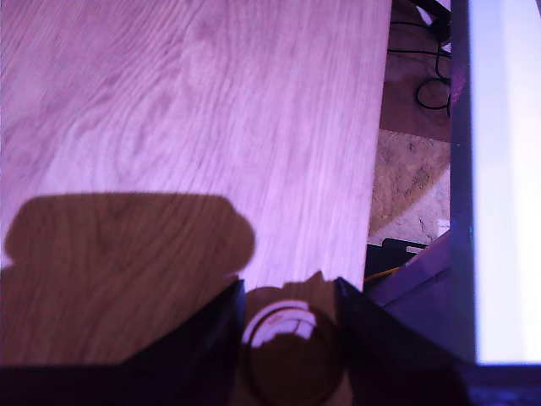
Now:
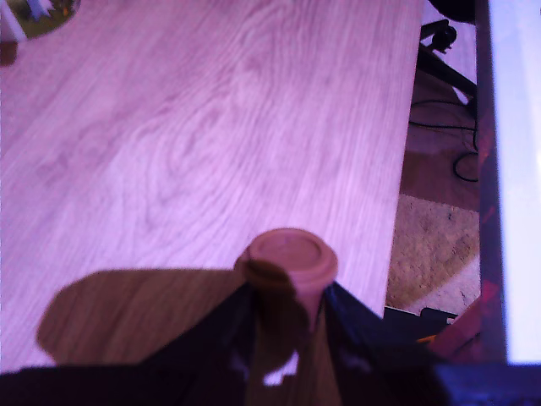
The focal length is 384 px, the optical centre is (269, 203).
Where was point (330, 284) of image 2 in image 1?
on the gripper
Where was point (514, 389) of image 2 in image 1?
on the gripper
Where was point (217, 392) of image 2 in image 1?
on the gripper
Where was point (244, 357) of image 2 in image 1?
on the gripper
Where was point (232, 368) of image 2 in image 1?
on the gripper
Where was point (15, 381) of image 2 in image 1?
on the gripper
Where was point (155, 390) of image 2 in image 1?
on the gripper
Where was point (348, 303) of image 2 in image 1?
on the gripper
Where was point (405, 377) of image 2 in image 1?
on the gripper
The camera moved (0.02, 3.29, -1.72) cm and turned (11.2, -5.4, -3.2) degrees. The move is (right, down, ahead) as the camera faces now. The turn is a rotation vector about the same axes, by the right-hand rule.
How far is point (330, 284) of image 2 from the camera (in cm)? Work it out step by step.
Same point in image 1: it moves with the camera, so can't triangulate
Depth by eye ≈ 12.0 cm
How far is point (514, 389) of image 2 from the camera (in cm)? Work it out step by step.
Same point in image 1: it moves with the camera, so can't triangulate
Depth by eye ≈ 5.2 cm
